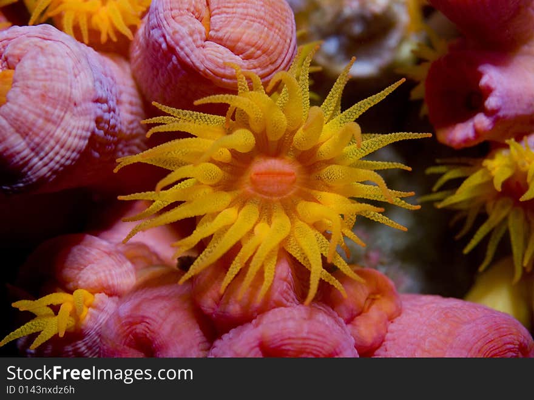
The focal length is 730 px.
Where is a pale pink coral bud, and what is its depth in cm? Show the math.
Pixel: (289, 335)
Edge pixels: (215, 340), (349, 332)
Apparent span = sqrt((349 - 215)^2 + (340 - 332)^2) = 134 px
True span: about 1.1 cm
Distance = focal length * true span / apparent span = 730 * 1.1 / 134 = 6.0 cm
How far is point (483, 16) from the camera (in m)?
0.070
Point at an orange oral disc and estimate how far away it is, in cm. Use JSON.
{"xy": [273, 177], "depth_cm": 6.2}
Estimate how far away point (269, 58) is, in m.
0.063
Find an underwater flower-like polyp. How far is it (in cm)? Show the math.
Pixel: (271, 177)
Edge pixels: (121, 196), (426, 136)
Apparent span = sqrt((426 - 121)^2 + (196 - 136)^2) = 311 px
True span: about 2.6 cm
Distance = focal length * true span / apparent span = 730 * 2.6 / 311 = 6.1 cm
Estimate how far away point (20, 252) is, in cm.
7.5
